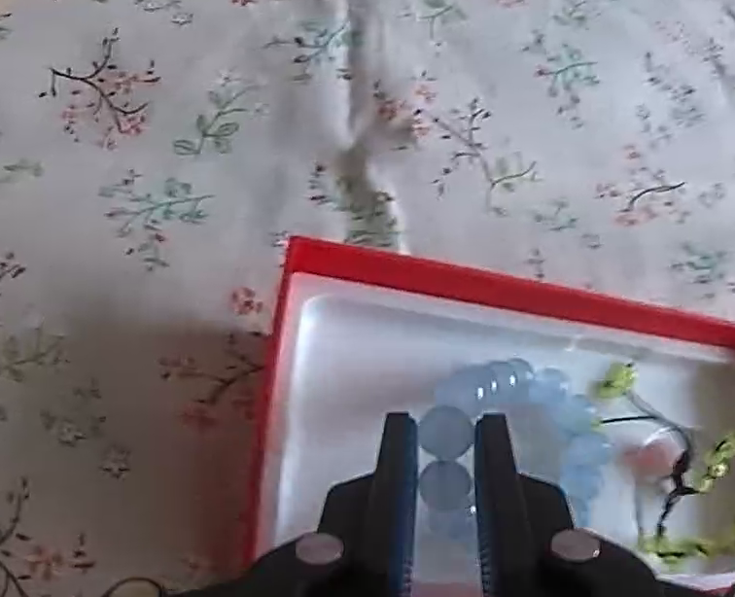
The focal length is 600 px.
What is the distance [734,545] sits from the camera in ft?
0.491

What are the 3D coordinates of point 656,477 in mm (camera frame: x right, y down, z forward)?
(89, 57, 167)

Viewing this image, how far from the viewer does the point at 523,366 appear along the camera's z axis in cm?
17.0

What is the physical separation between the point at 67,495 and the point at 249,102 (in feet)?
0.576

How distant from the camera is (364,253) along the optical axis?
0.164 m

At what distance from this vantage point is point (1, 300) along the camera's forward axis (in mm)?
186

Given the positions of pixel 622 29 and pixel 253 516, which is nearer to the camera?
pixel 253 516

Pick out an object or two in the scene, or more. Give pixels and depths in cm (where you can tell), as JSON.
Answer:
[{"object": "thin black cord", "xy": [682, 471]}, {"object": "strand", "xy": [730, 509]}, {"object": "red box", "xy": [565, 295], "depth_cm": 17.3}, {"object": "pale blue bead bracelet", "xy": [526, 411]}, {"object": "floral bedspread", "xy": [79, 139], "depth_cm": 24.1}]

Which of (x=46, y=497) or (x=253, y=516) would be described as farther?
(x=46, y=497)

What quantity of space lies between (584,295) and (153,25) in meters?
0.221

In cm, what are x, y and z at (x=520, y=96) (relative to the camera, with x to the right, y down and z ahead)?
(7.5, -10.1, 28.0)

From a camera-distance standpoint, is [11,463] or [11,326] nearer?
[11,463]

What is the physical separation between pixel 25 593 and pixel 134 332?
0.308 feet

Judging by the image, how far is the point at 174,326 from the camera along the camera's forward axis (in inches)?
7.75

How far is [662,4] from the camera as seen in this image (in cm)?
34.8

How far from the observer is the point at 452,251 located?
0.242 m

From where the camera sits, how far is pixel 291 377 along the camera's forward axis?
0.157 metres

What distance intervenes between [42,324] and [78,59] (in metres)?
0.129
